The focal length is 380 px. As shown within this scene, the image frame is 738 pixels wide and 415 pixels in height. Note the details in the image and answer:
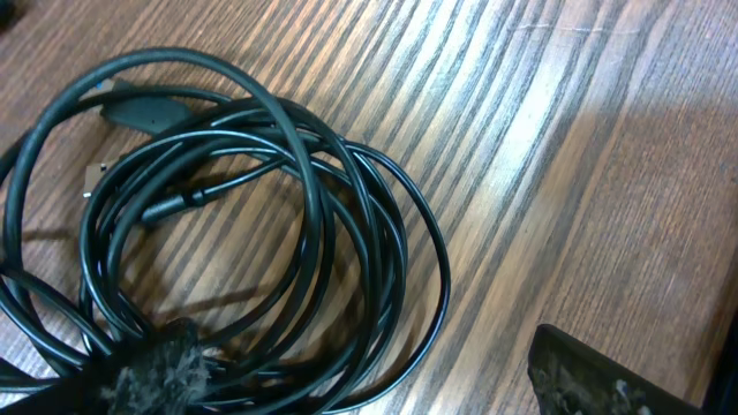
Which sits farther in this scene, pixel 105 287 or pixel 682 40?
pixel 682 40

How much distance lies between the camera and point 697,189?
0.165 meters

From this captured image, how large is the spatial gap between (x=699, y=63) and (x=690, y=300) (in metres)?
0.109

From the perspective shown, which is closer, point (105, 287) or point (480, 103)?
point (105, 287)

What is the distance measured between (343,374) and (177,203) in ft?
0.257

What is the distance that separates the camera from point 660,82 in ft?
0.550

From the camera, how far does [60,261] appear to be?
0.124 metres

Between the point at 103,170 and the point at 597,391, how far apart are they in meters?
0.156

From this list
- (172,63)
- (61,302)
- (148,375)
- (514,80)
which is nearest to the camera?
(148,375)

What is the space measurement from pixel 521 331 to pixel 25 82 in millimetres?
202

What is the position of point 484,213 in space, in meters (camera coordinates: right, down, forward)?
(0.046, 0.002, 0.149)

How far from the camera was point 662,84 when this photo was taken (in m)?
0.168

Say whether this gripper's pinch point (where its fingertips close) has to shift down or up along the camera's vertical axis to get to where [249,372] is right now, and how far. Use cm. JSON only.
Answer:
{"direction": "down", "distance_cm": 2.1}

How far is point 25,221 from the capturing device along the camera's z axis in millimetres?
124

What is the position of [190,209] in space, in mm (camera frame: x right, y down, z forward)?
(-62, 0, 129)

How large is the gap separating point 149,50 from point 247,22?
4.3 centimetres

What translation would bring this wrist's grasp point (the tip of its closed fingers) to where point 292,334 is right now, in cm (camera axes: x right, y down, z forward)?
(-2.5, 0.9, 3.2)

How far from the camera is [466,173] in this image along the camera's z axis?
149 millimetres

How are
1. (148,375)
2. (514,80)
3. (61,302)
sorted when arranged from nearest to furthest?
(148,375)
(61,302)
(514,80)

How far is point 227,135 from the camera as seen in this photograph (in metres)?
0.119

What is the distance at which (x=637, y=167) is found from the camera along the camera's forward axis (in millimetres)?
161

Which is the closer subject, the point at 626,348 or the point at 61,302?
the point at 61,302

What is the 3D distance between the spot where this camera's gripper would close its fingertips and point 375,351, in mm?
40

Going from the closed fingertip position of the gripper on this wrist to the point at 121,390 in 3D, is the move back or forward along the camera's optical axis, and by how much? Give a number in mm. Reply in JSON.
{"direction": "back", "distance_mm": 29}

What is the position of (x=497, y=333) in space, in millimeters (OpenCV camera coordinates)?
(50, 49, 145)

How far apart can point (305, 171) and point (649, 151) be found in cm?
15.3

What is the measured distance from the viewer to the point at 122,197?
11.9cm
